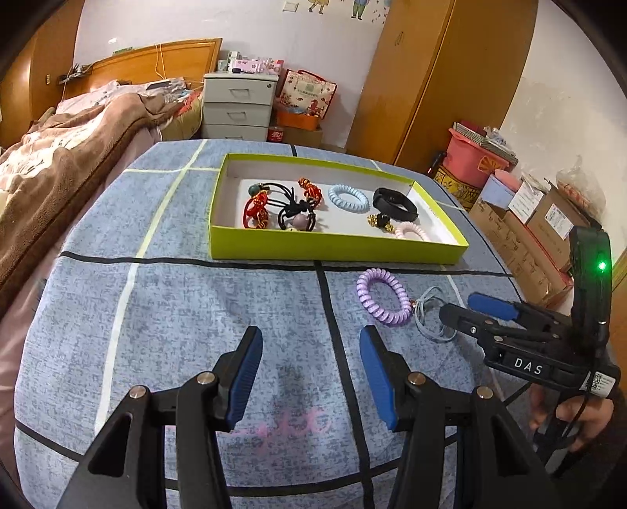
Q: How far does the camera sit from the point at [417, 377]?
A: about 7.5 centimetres
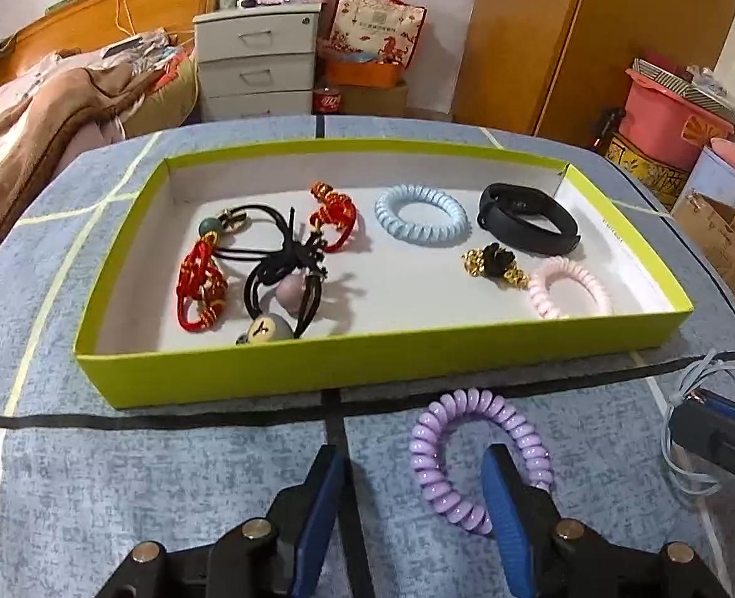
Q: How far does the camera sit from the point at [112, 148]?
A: about 29.1 centimetres
